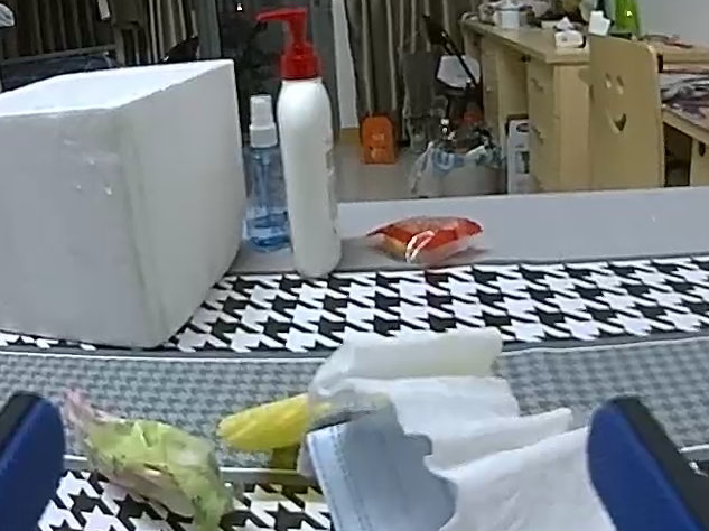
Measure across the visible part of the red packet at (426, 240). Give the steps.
Real size ≈ 8.9 cm
Endpoints: (367, 240), (474, 240)
Size in the image = 474 - 367 = 107 px
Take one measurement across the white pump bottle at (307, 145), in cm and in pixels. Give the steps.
Real size ≈ 19.7 cm
Endpoints: (289, 9), (325, 273)
Size in the image = √((325 - 289)² + (273 - 9)²) = 266 px
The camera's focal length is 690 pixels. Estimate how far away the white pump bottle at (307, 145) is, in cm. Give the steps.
Distance from the camera = focal length × real size / size in the image = 690 × 19.7 / 266 = 51.1 cm
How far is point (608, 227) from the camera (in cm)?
56.2
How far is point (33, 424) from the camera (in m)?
0.100
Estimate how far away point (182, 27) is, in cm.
387.9
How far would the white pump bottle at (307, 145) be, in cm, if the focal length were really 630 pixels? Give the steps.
Distance from the camera = focal length × real size / size in the image = 630 × 19.7 / 266 = 46.7 cm
